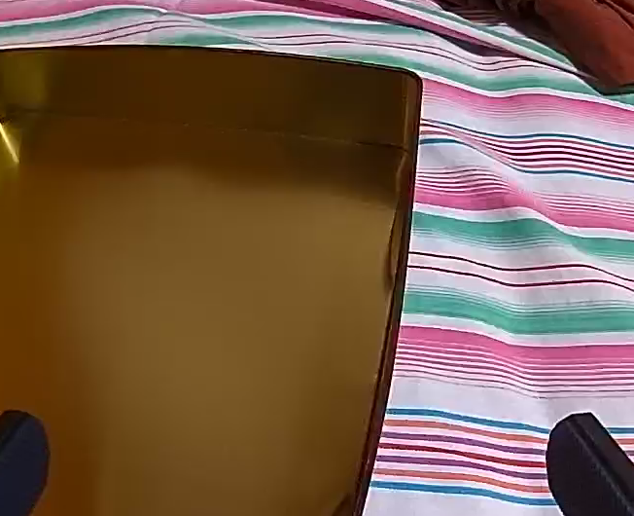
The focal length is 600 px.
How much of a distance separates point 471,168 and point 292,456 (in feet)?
0.555

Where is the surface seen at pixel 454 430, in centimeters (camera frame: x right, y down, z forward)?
(5.3, 6.6, 21.8)

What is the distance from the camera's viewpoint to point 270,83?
29.2 cm

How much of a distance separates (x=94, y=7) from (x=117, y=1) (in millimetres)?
18

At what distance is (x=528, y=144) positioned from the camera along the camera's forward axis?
319 millimetres

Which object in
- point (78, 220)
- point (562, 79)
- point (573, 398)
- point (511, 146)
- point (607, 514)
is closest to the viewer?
point (607, 514)

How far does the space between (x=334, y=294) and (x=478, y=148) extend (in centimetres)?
12.1

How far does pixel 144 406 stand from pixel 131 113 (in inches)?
6.98

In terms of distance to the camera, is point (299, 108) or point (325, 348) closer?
point (325, 348)

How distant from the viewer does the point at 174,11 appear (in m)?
0.401

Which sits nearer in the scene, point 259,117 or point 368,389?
point 368,389

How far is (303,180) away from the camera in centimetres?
29.8

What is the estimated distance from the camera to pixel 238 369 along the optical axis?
0.236 meters

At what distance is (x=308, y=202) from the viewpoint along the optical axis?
289 millimetres

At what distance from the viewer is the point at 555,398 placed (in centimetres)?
22.6

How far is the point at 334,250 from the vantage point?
0.893 ft

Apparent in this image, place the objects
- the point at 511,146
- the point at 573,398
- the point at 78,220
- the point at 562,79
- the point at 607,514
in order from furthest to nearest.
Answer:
the point at 562,79
the point at 511,146
the point at 78,220
the point at 573,398
the point at 607,514

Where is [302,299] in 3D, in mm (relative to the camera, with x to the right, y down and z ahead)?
(-6, 18, 256)

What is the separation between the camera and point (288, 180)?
0.980ft

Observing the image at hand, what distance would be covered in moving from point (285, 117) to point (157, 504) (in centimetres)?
20.0

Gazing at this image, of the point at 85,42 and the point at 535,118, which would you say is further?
the point at 85,42

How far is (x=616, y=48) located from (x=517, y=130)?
100mm

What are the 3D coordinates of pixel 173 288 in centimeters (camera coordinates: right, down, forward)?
(-6.3, 1.4, 26.0)
